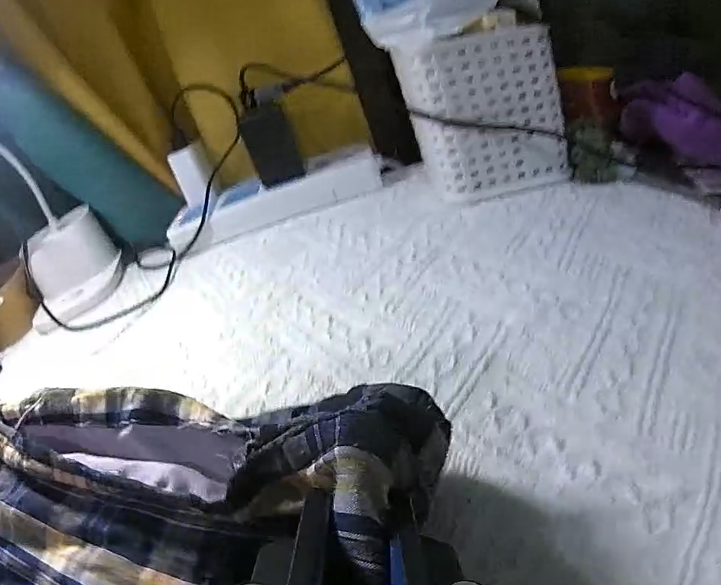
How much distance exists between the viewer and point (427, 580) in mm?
74

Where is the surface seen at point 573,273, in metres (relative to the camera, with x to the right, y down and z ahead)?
(0.108, -0.013, 0.224)

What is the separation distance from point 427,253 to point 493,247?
3.9cm

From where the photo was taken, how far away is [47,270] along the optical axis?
1.275 ft

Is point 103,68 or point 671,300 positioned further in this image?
point 103,68

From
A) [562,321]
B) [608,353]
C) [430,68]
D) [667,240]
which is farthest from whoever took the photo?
[430,68]

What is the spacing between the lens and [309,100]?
37.6cm

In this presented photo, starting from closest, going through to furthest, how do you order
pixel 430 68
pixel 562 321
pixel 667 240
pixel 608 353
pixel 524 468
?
pixel 524 468 → pixel 608 353 → pixel 562 321 → pixel 667 240 → pixel 430 68

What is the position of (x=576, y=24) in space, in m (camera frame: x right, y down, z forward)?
(0.179, -0.239, 0.327)

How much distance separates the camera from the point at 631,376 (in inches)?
6.40

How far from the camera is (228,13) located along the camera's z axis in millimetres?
322

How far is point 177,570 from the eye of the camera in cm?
10.9

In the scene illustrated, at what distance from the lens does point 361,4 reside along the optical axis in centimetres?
27.2

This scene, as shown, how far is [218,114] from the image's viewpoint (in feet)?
1.26

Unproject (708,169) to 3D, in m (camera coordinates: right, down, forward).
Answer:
(0.230, -0.096, 0.249)

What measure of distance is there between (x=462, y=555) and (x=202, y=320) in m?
0.23

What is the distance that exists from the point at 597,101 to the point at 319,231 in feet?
0.82

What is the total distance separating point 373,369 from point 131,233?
0.32 meters

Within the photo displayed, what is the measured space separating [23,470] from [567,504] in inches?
7.85

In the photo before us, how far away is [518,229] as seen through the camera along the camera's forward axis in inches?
10.69

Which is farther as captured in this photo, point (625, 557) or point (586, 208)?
point (586, 208)

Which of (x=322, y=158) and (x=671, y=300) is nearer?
(x=671, y=300)

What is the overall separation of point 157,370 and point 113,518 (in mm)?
154
